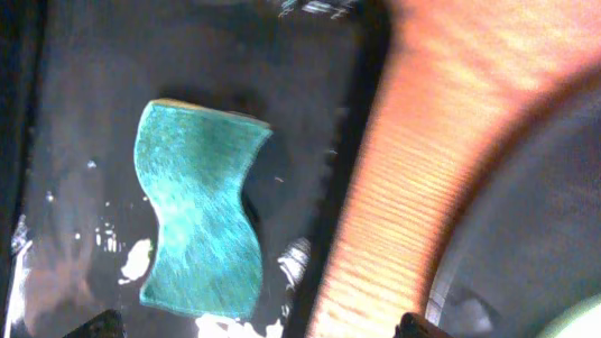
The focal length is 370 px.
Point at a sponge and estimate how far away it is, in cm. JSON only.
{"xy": [202, 213], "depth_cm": 19.9}
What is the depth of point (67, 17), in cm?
19.6
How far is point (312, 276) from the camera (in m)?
0.223
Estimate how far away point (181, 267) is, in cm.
20.3
